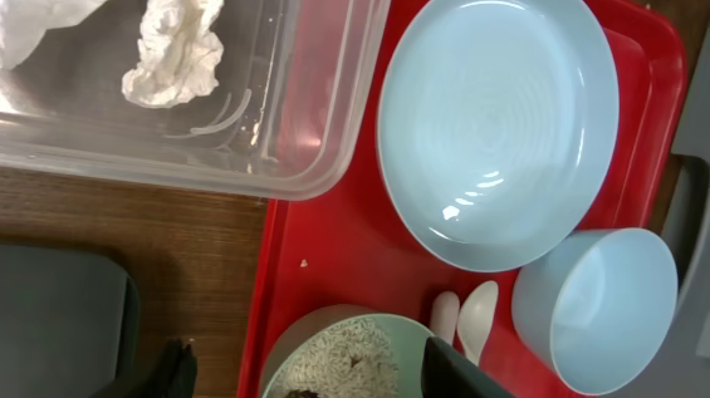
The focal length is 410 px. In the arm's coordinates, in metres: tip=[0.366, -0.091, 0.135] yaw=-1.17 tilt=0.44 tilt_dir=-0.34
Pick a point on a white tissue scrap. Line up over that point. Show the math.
White tissue scrap: at (172, 77)
Spot straight below the gripper: (230, 240)
Offset right in the picture ≈ -0.029 m
Offset up in the picture ≈ 0.083 m
Picture right, in the arm's axes = (cos(yaw), sin(yaw)) = (cos(-1.17), sin(-1.17)) = (0.390, -0.921)
Picture up, in the arm's axes = (-sin(yaw), cos(yaw)) = (0.921, 0.390)
Move = offset right × picture right + offset up × picture up = -0.029 × (0.390, -0.921) + 0.083 × (0.921, 0.390) = (0.065, 0.059) m
Target = tip + move = (0.366, -0.091) + (0.065, 0.059) = (0.431, -0.032) m
Length of the move = √(0.065² + 0.059²) = 0.088 m
Lined up to begin with (within 0.02 m)? 0.088 ≥ 0.02, so no
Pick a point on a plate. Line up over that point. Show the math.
Plate: at (499, 112)
Spot straight below the gripper: (230, 240)
Offset right in the picture ≈ 0.174 m
Offset up in the picture ≈ 0.078 m
Picture right, in the arm's axes = (cos(yaw), sin(yaw)) = (cos(-1.17), sin(-1.17)) = (0.390, -0.921)
Picture up, in the arm's axes = (-sin(yaw), cos(yaw)) = (0.921, 0.390)
Move = offset right × picture right + offset up × picture up = 0.174 × (0.390, -0.921) + 0.078 × (0.921, 0.390) = (0.140, -0.130) m
Target = tip + move = (0.366, -0.091) + (0.140, -0.130) = (0.506, -0.221) m
Length of the move = √(0.140² + (-0.130)²) = 0.191 m
Lined up to begin with (within 0.02 m)? 0.191 ≥ 0.02, so no
